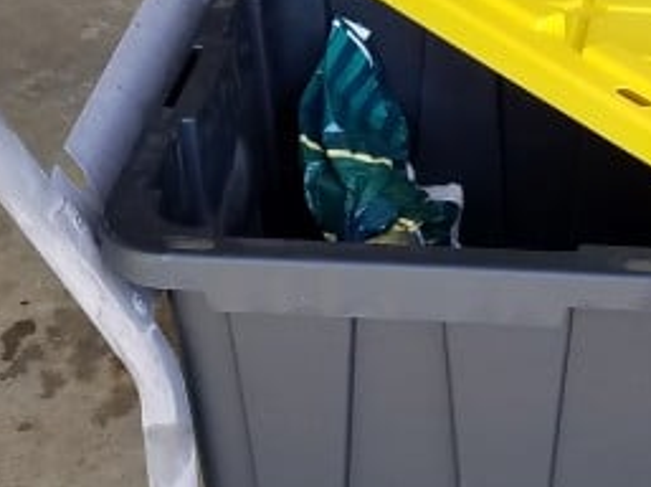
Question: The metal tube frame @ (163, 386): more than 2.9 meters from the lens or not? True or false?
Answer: false

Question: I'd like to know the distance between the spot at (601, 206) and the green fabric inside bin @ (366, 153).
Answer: 0.23 meters

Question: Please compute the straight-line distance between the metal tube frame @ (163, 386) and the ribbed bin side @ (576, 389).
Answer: 0.28 meters

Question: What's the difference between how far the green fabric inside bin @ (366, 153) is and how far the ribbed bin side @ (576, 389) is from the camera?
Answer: 0.30 meters

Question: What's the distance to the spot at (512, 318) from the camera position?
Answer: 1.75 meters

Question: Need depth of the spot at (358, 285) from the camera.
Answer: 1.74 meters

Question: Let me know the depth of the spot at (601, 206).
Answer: 2.23 meters

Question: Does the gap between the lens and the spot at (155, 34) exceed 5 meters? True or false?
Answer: false

